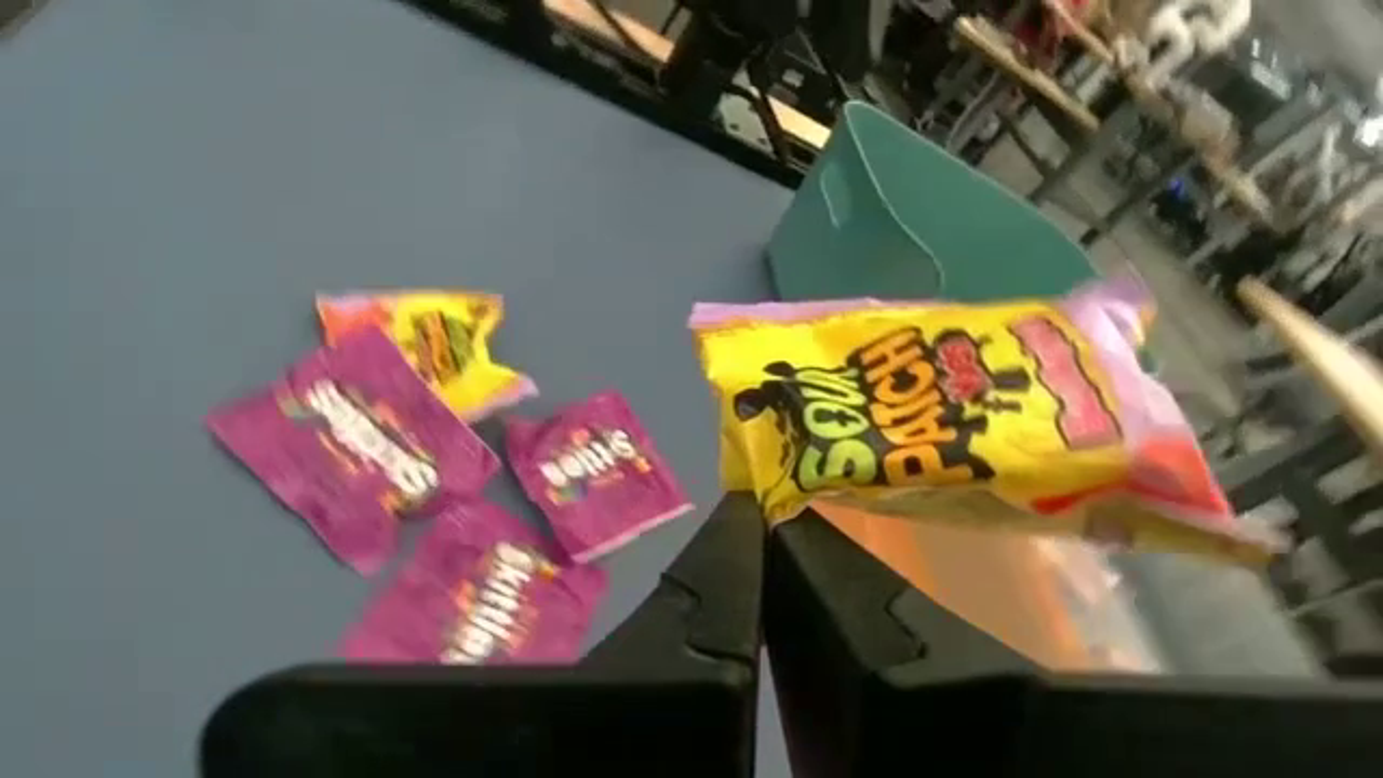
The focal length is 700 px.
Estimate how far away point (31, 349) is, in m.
0.230
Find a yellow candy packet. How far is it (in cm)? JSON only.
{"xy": [930, 411], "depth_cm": 9.8}
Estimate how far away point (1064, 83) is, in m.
3.385
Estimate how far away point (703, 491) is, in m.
0.357
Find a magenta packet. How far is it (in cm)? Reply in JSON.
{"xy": [348, 435], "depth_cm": 26.1}
